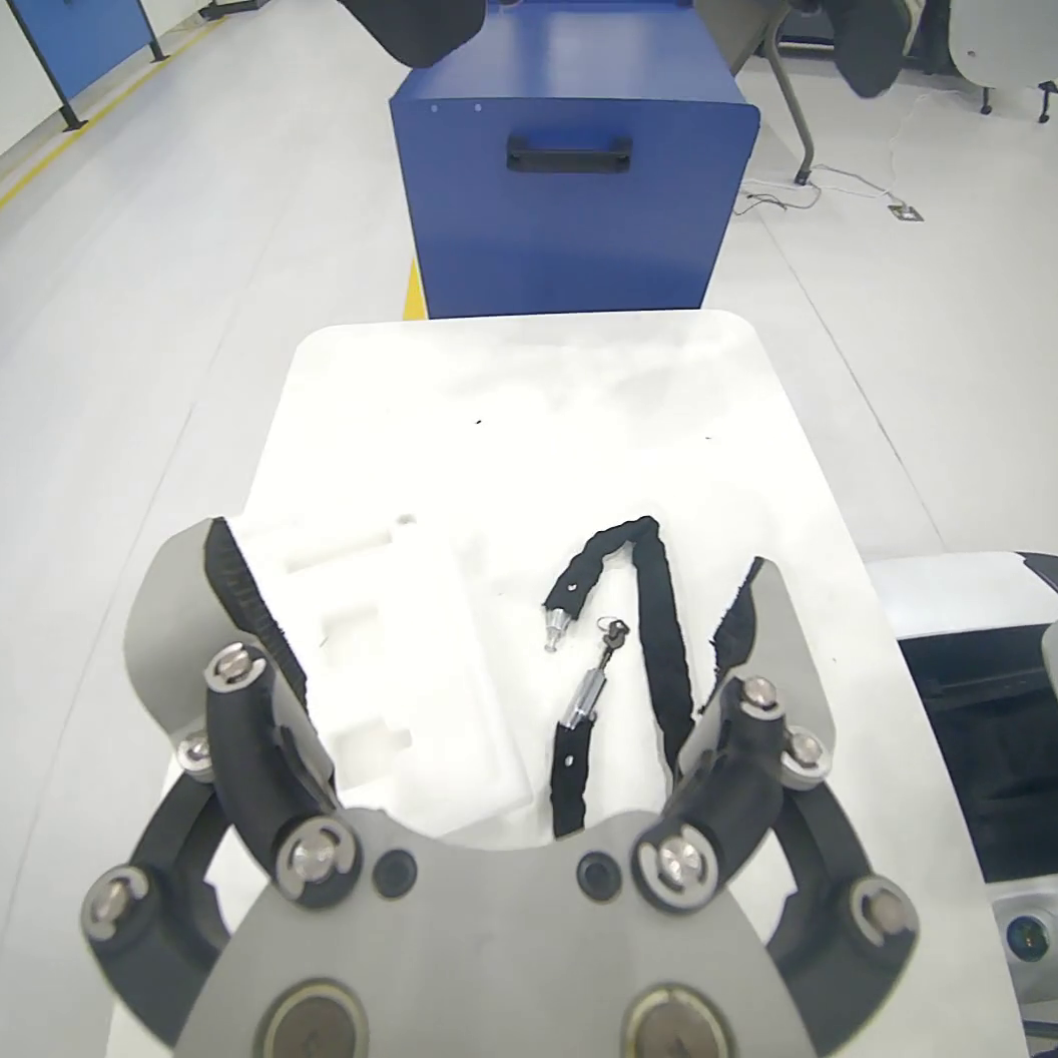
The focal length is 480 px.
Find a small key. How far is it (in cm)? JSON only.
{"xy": [613, 636], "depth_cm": 39.3}
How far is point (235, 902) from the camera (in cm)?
28.7
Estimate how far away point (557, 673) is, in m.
0.391
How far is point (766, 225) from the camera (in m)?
1.839
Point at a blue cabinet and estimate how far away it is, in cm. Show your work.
Location: (576, 192)
Endpoints: (398, 161), (753, 148)
Size in the image = sqrt((753 - 398)^2 + (161 - 148)^2) = 355 px
Real size ≈ 41.0 cm
Distance from the camera = focal length * real size / size in the image = 480 * 41.0 / 355 = 55.4 cm
